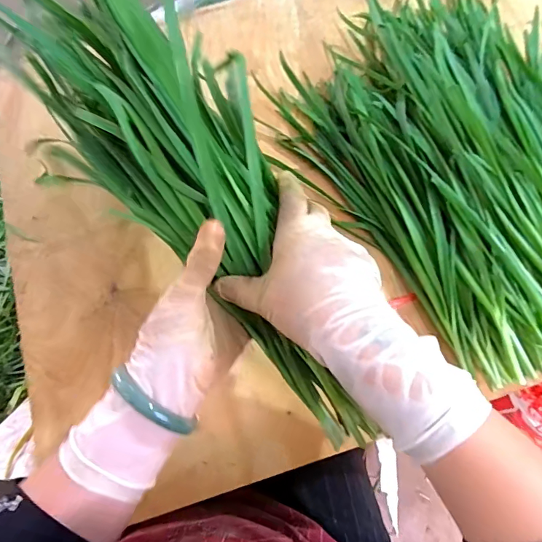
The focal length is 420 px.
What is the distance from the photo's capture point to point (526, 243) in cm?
39.8

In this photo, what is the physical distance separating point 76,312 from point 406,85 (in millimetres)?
444

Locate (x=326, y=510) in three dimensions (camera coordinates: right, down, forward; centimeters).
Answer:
(5.3, 23.1, 38.2)

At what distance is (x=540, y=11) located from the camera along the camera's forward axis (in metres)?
0.608

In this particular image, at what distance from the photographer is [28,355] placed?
0.425m

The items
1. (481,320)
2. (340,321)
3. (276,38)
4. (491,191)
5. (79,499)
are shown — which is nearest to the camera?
(340,321)

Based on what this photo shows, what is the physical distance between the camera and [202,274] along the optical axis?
269mm

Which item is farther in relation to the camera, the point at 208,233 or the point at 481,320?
the point at 481,320

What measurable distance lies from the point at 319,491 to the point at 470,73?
48.4 centimetres

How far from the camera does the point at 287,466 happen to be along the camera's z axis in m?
0.375

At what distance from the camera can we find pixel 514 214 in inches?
16.23

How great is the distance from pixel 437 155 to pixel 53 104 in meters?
0.358

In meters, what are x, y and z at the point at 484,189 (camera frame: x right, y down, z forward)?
(0.210, -0.077, 0.428)

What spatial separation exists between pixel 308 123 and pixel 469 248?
9.87 inches

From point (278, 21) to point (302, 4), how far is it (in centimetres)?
4.1

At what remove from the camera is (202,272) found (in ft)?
0.882

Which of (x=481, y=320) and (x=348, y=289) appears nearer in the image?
(x=348, y=289)

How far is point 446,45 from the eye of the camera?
0.530 m

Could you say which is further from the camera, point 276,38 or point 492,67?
point 276,38

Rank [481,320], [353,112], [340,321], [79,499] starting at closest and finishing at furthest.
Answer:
1. [340,321]
2. [79,499]
3. [481,320]
4. [353,112]

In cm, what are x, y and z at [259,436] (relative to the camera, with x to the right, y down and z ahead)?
(-1.1, 15.8, 38.5)

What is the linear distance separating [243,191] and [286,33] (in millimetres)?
428

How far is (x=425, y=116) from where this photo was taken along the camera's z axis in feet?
1.577
